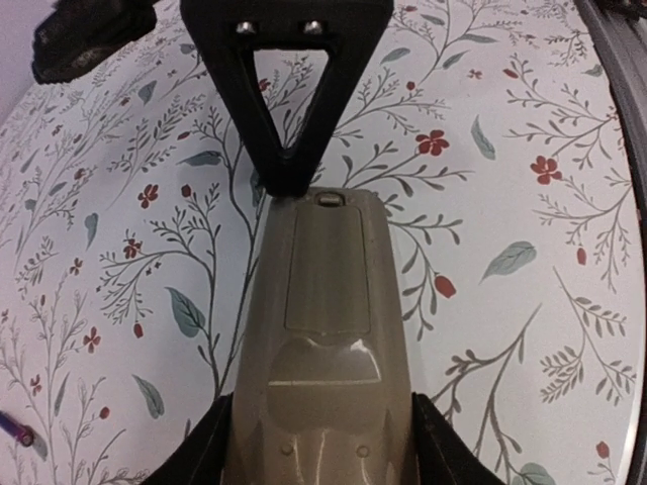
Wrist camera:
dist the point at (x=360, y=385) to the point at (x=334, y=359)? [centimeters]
About 1.0 cm.
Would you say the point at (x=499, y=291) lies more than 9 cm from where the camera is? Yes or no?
Yes.
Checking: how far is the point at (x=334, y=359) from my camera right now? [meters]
About 0.085 m.
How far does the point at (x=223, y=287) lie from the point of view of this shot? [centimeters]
About 15.7 cm.
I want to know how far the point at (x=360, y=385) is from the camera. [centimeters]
About 8.0 cm.
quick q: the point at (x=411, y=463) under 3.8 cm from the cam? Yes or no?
No.
